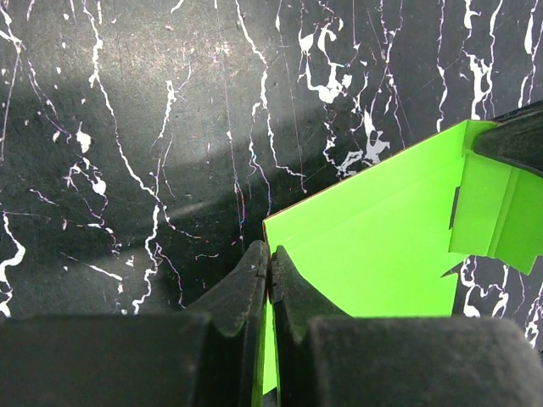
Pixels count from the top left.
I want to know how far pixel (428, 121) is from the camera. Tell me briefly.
The distance between the lens and pixel (428, 121) is 9.9 in.
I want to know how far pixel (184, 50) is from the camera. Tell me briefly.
The distance between the lens and pixel (184, 50) is 6.9 in.
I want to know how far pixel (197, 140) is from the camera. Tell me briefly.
The distance between the lens and pixel (197, 140) is 7.4 in.
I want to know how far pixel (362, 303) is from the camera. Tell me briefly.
The distance between the lens and pixel (362, 303) is 8.4 in.
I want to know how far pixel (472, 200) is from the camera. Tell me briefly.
The distance between the lens and pixel (472, 200) is 8.5 in.
